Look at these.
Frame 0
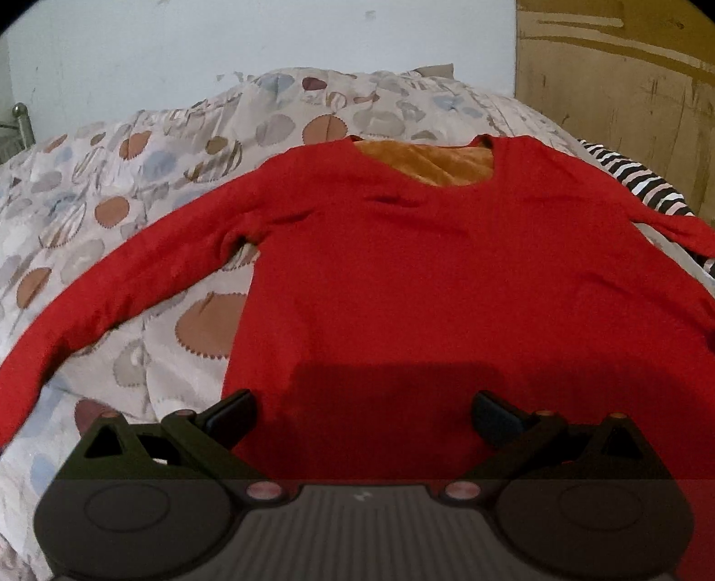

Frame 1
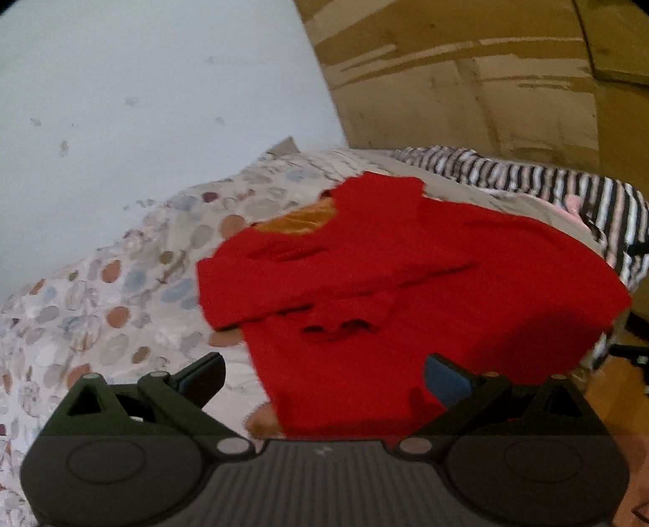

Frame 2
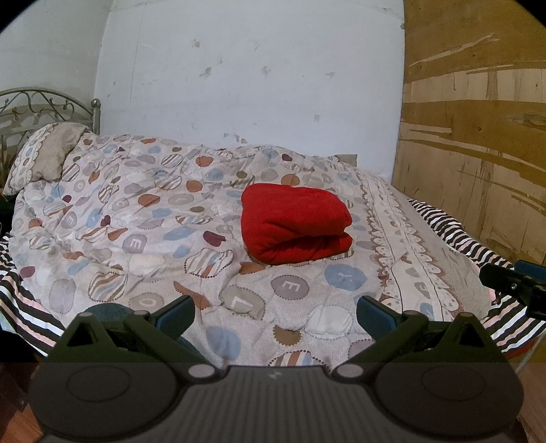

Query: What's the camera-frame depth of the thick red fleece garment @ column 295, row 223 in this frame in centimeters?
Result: 39.8 centimetres
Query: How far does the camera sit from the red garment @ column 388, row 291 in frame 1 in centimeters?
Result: 33.3 centimetres
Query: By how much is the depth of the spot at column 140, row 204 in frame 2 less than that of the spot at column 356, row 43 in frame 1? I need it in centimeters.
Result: 53.7 centimetres
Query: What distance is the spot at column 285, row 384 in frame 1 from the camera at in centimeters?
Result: 28.0 centimetres
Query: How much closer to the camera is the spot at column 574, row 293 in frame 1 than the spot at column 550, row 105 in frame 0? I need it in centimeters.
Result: 74.3 centimetres
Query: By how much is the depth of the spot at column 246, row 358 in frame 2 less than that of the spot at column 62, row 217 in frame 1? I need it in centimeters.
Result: 88.4 centimetres
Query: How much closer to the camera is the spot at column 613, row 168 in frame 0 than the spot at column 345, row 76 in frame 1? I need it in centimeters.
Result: 87.0 centimetres
